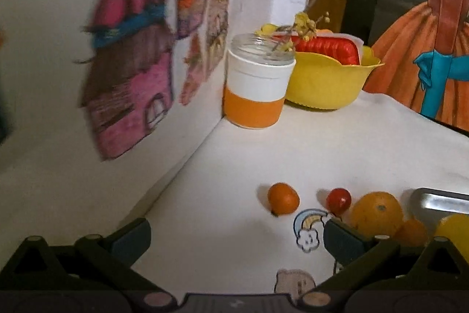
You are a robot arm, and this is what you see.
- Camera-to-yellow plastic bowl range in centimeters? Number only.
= 35
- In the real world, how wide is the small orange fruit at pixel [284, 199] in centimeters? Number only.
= 3
